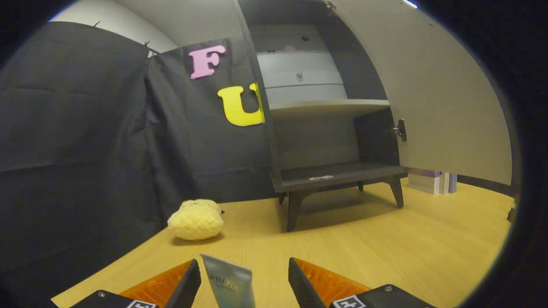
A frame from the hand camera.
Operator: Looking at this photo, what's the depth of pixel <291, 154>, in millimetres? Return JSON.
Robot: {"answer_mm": 663}
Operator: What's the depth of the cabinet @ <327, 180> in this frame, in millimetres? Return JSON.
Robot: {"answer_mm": 398}
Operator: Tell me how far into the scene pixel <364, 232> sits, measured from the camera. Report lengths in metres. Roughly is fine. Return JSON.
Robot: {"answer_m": 0.36}
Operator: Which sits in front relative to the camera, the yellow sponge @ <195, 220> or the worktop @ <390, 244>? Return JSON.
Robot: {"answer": "worktop"}
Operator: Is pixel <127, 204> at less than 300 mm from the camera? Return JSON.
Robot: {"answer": false}
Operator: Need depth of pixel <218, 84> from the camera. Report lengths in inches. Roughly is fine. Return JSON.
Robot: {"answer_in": 44}
